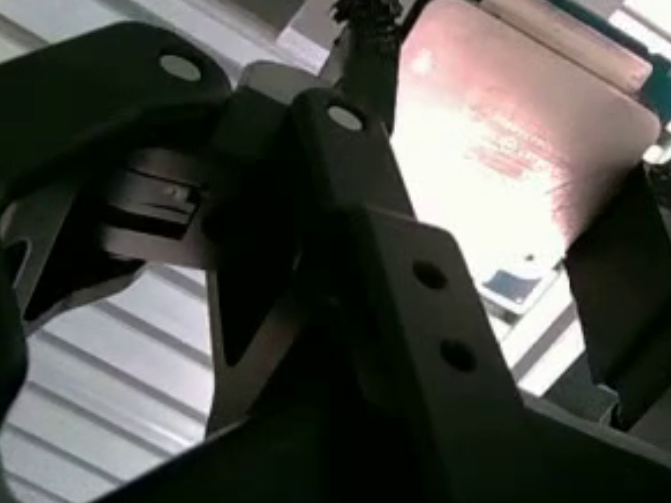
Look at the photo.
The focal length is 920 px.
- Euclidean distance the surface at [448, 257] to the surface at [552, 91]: 6 centimetres
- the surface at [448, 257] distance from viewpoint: 9 centimetres
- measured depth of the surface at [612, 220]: 15 centimetres
